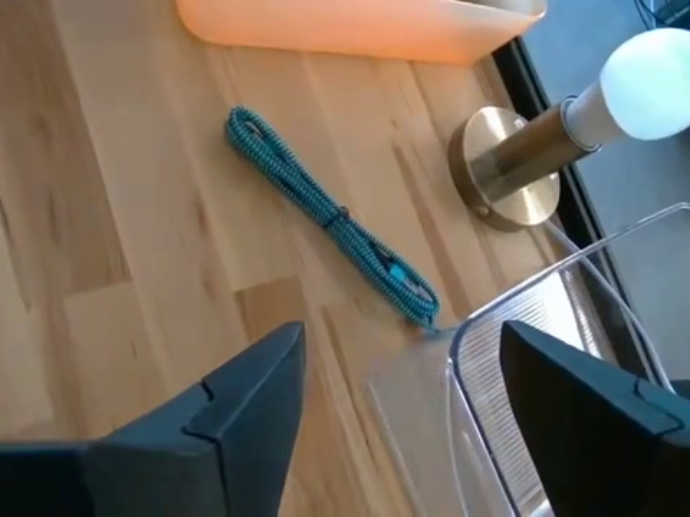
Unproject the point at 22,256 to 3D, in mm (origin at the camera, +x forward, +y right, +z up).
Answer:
(215, -146, 1)

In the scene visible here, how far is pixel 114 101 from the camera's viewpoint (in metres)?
0.252

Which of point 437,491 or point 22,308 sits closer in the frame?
point 22,308

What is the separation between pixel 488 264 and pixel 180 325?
21.4 cm

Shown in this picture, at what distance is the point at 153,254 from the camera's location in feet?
0.785

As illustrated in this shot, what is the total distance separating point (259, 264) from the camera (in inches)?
10.32

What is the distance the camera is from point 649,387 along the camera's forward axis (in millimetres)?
68

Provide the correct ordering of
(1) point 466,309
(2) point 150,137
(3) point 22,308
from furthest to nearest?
(1) point 466,309
(2) point 150,137
(3) point 22,308

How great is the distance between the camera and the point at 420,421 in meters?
0.278

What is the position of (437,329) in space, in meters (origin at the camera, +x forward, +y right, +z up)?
(0.300, 0.061, -0.047)

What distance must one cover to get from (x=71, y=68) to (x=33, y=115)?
34 millimetres

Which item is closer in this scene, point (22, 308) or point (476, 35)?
point (22, 308)

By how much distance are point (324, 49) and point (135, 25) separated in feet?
0.386

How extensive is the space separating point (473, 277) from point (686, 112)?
0.518ft

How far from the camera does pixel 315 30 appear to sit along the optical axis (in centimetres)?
29.8

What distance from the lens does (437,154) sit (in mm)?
344

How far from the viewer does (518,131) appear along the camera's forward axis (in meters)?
0.328
